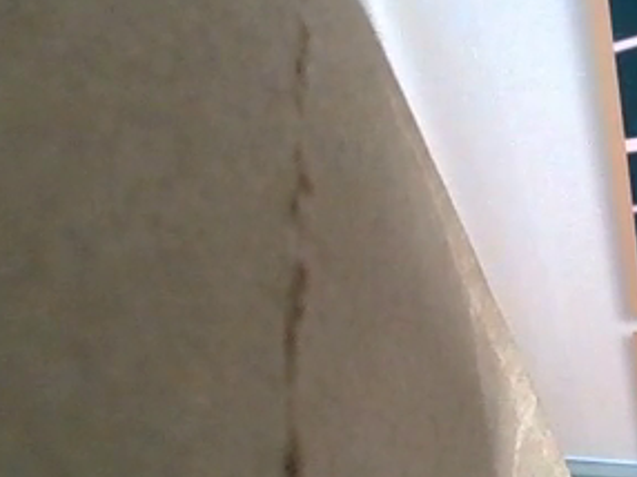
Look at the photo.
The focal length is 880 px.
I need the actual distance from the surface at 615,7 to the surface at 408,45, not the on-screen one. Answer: ~11.3 cm
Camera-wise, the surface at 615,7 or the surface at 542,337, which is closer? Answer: the surface at 615,7
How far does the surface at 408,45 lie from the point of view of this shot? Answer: ~49.1 cm
